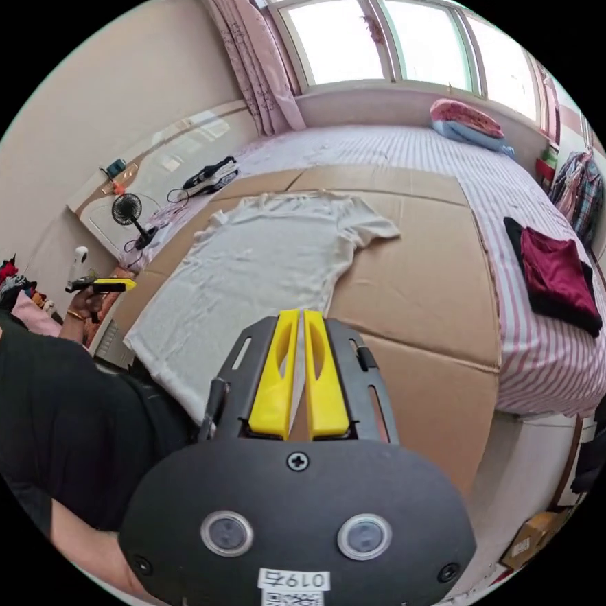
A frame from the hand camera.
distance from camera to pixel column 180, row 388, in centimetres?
roughly 34.0 cm

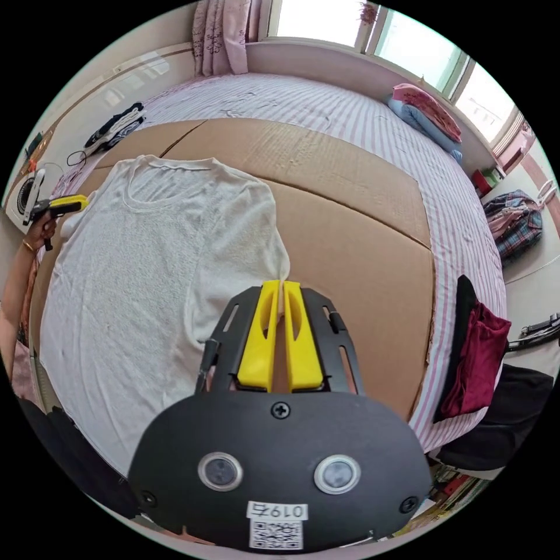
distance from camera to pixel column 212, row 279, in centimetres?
roughly 19.9 cm

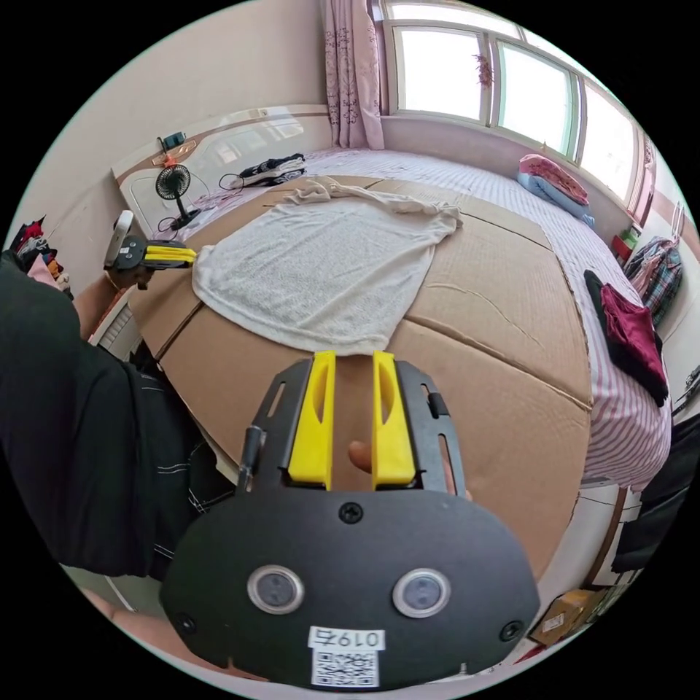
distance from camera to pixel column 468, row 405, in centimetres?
roughly 20.0 cm

